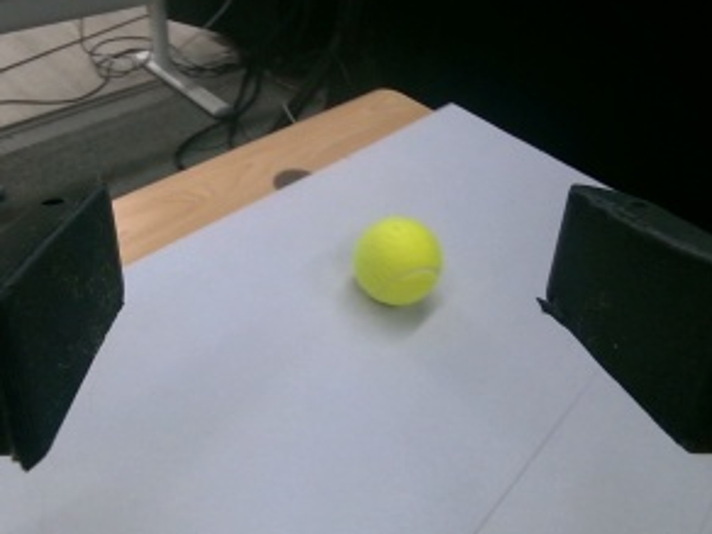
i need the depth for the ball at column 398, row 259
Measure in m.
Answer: It's 0.38 m away.
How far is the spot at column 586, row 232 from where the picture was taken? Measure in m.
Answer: Maybe 0.10 m.
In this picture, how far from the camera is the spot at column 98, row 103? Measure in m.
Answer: 1.75 m.
